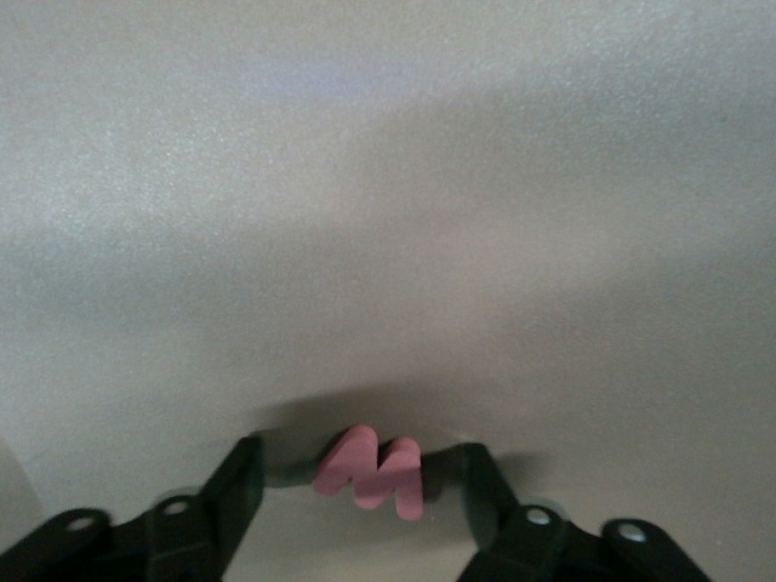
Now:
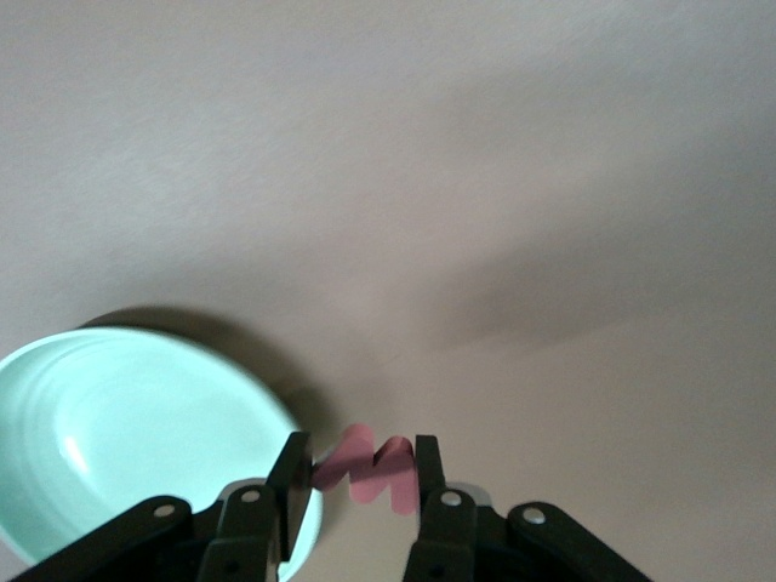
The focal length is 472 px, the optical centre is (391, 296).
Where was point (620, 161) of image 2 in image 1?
[358, 187]
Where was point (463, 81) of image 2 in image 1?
[81, 17]
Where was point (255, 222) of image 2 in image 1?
out of view
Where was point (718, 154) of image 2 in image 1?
[526, 193]
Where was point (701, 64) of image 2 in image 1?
[489, 30]
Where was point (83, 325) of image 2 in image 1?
out of view
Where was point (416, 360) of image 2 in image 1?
[63, 470]
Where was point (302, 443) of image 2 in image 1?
on the gripper
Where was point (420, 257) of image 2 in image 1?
[47, 311]
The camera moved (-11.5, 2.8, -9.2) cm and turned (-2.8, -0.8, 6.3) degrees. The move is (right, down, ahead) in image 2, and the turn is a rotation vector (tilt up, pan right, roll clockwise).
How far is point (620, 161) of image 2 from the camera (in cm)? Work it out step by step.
In image 1: (358, 187)
Lens distortion: small
Corrected for the turn = (358, 187) rotated by (2.8, 0.8, -6.3) degrees = (351, 167)
Disparity in x = 351 − 620 = -269 px
Pixels from centre = 351 − 391 = -40 px
Depth = (focal length × move right − pixels from centre × move ahead) / disparity = (472 × (-11.5) − (-40) × (-9.2)) / (-269) = (-5428 − 368) / (-269) = -5796 / (-269) = 21.5 cm
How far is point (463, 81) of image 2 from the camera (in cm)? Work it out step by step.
In image 1: (81, 17)
Lens distortion: small
Corrected for the turn = (81, 17) rotated by (2.8, 0.8, -6.3) degrees = (51, 24)
Disparity in x = 51 − 463 = -412 px
Pixels from centre = 51 − 391 = -340 px
Depth = (focal length × move right − pixels from centre × move ahead) / disparity = (472 × (-11.5) − (-340) × (-9.2)) / (-412) = (-5428 − 3128) / (-412) = -8556 / (-412) = 20.8 cm
